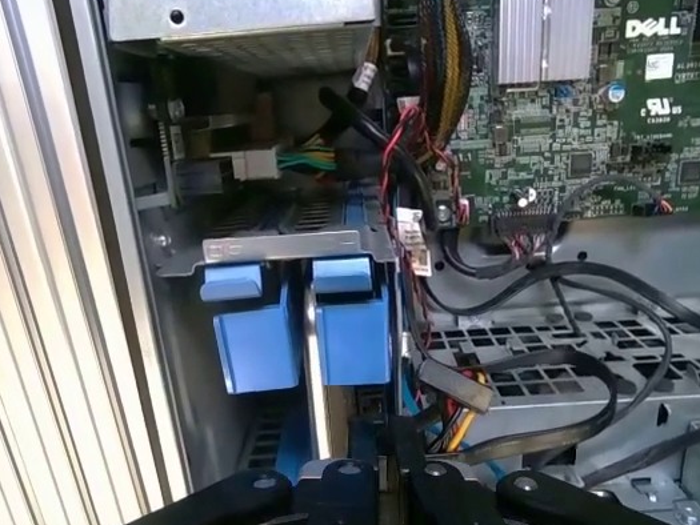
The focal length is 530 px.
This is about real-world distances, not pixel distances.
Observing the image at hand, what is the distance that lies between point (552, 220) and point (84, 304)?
0.920ft

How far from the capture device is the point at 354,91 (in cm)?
25.8

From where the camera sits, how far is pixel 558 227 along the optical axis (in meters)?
0.276

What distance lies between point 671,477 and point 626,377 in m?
0.049

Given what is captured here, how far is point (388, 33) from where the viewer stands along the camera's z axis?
10.02 inches

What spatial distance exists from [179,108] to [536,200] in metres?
0.195

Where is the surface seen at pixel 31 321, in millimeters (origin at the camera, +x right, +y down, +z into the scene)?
(-202, 38, 327)

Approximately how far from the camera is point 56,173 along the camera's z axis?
30.2 cm

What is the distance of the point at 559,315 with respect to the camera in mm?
311

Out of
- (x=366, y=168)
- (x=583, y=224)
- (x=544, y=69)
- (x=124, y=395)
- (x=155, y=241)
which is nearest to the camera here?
(x=155, y=241)

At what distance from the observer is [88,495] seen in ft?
1.200

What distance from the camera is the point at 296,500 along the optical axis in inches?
4.11

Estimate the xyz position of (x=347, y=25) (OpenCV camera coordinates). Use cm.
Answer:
(-0.1, -5.5, 12.4)

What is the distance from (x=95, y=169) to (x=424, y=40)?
0.129m

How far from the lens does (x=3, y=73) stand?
287mm

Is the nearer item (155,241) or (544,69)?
(155,241)

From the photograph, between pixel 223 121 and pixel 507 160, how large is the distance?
0.511ft

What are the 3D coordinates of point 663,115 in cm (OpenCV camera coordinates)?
(15.9, -7.4, 27.0)

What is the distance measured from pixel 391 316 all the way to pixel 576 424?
11.7cm

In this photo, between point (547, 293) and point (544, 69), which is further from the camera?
point (547, 293)

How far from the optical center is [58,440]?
352mm

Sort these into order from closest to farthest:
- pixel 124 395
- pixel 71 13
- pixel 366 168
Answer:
pixel 71 13
pixel 366 168
pixel 124 395

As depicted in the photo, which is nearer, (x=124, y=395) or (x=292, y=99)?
(x=292, y=99)
